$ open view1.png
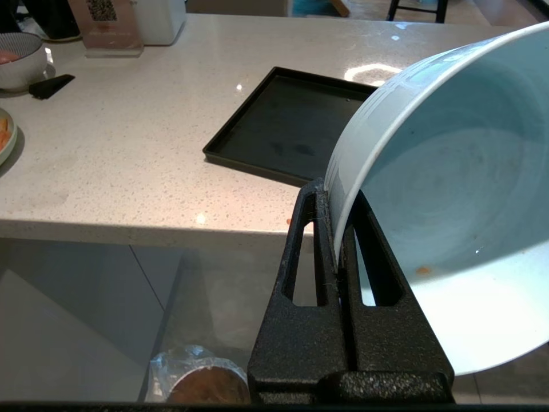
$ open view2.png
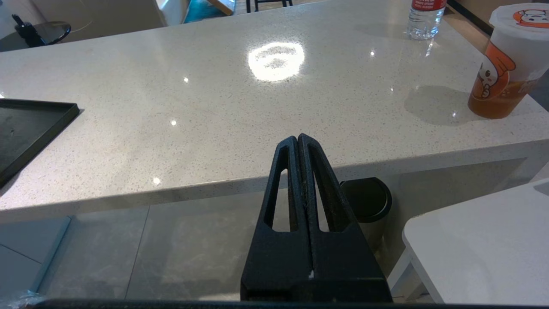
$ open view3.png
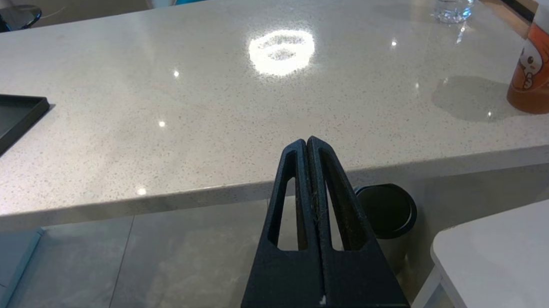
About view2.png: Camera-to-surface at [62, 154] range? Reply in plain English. The distance between the lens and the surface at [62, 154] is 0.468 metres.
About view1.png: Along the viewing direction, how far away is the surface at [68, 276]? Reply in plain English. From the lens, the surface at [68, 276] is about 0.656 metres away.
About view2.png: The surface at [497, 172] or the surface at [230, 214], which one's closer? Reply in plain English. In the comparison between the surface at [230, 214] and the surface at [497, 172], the closer to the camera is the surface at [497, 172].
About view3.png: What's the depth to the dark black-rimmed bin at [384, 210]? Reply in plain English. In camera coordinates, the dark black-rimmed bin at [384, 210] has a depth of 0.907 metres.
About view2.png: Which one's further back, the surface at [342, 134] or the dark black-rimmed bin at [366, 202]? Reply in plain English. Between the surface at [342, 134] and the dark black-rimmed bin at [366, 202], the one lying at greater depth is the dark black-rimmed bin at [366, 202].
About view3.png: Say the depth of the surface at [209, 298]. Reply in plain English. Relative to the camera, the surface at [209, 298] sits at a depth of 1.083 metres.
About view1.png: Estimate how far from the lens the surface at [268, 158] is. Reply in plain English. The surface at [268, 158] lies at roughly 0.485 metres from the camera.
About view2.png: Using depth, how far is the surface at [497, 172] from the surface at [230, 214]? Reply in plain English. The direct distance between the surface at [497, 172] and the surface at [230, 214] works out to 1.015 metres.
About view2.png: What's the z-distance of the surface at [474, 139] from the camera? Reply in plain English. The surface at [474, 139] is at a depth of 0.406 metres.
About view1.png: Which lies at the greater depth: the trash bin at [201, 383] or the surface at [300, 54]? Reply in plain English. Depth comparison of the trash bin at [201, 383] and the surface at [300, 54]: the farther is the trash bin at [201, 383].
